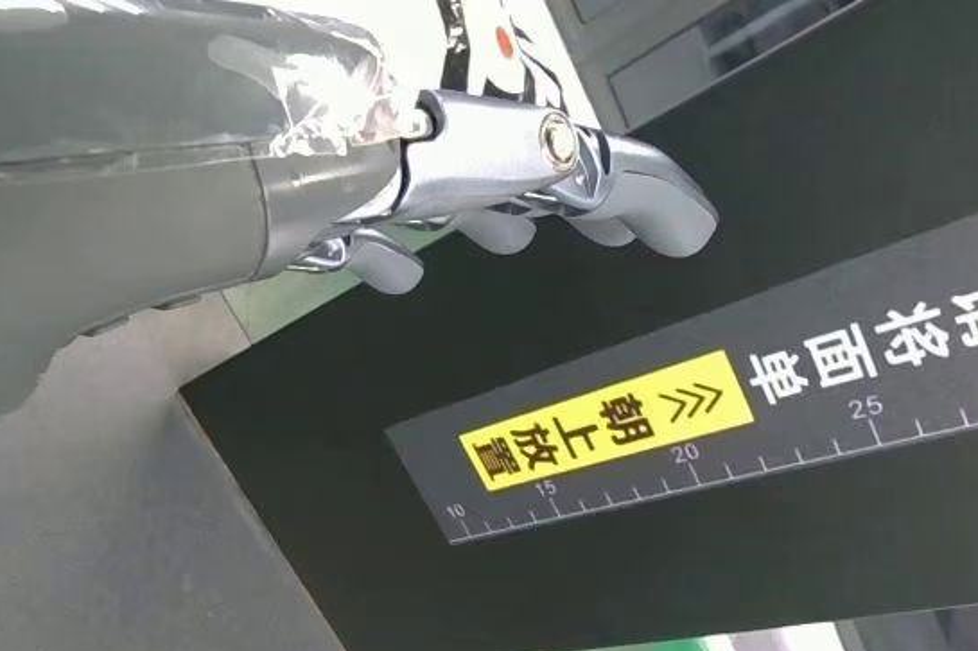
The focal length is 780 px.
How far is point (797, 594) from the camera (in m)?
0.193
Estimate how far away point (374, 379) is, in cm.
23.0
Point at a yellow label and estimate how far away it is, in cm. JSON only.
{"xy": [682, 402], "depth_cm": 18.6}
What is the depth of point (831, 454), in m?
0.173
